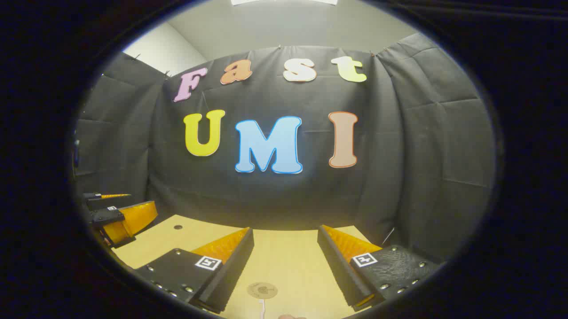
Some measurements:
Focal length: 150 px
- Estimate depth: the spot at pixel (202, 212).
A: 15.5in B: 29.6in
- B
- Distance, the spot at pixel (370, 145) to the spot at pixel (371, 161)?
A: 1.0in B: 4.2in C: 0.5in D: 2.1in
- B
- please estimate depth for the spot at pixel (282, 130)
A: 28.3in B: 17.5in
- A
- Which one is deeper in the image, the spot at pixel (370, 145) or the spot at pixel (357, 242)?
A: the spot at pixel (370, 145) B: the spot at pixel (357, 242)
- A
- Need the farther of the spot at pixel (371, 161) and the spot at pixel (318, 268) from the camera.
A: the spot at pixel (318, 268) B: the spot at pixel (371, 161)
- B
- If you stretched a string from the spot at pixel (318, 268) straight to the spot at pixel (357, 242), how long would it be?
A: 75.7in B: 29.3in C: 18.2in D: 47.1in
- C
